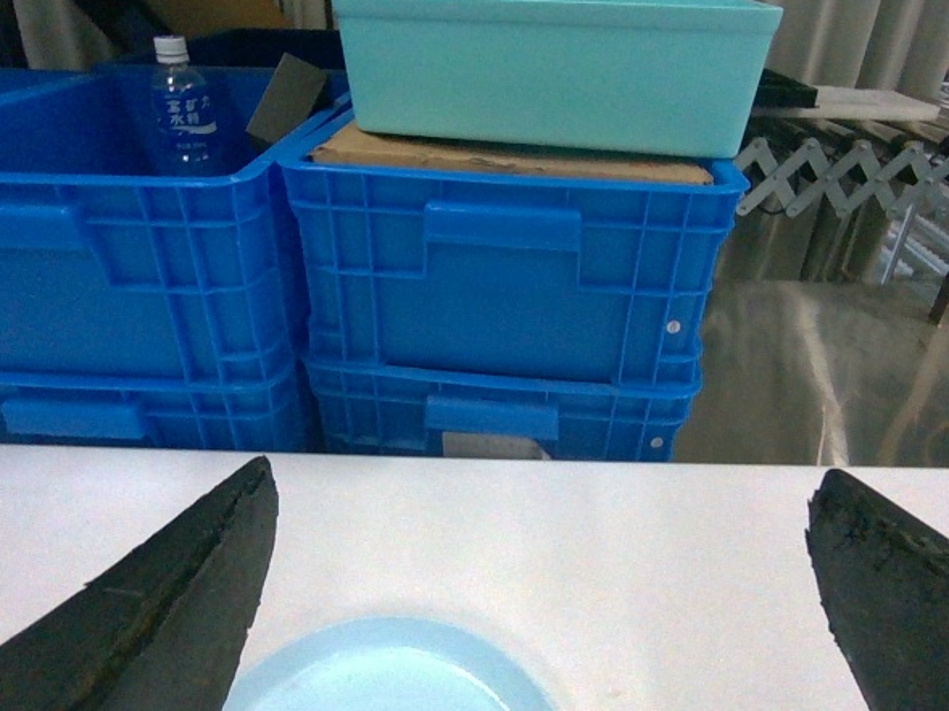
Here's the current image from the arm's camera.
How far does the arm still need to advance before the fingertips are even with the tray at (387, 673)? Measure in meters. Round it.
0.13 metres
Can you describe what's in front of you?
A white table with a pale blue round item on it lies between two dark gripper fingers, with blue plastic crates, a bottle and a teal box behind it.
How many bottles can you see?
There is one bottle.
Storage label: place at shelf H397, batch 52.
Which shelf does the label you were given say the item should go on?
Shelf H397.
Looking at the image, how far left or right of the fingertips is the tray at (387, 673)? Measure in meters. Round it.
Left 0.06 metres
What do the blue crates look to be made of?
They look to be made of plastic.
